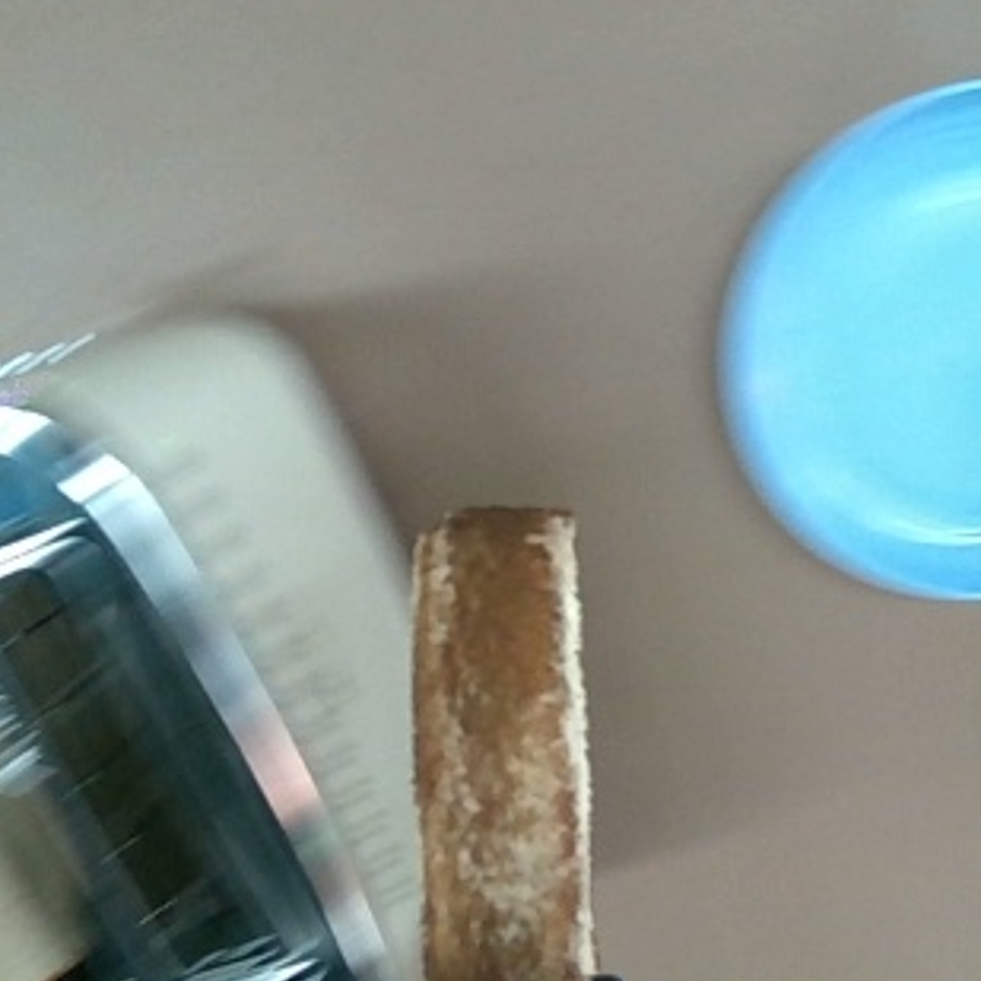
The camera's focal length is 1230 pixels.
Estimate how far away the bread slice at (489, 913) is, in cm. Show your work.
True size ≈ 1.6 cm
Edges: (427, 915), (589, 910)
Apparent size = sqrt((589 - 427)^2 + (915 - 910)^2) = 162 px
Depth = focal length * true size / apparent size = 1230 * 1.6 / 162 = 12.1 cm
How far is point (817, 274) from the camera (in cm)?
47.4
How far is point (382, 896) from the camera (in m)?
0.401
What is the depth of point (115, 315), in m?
0.500
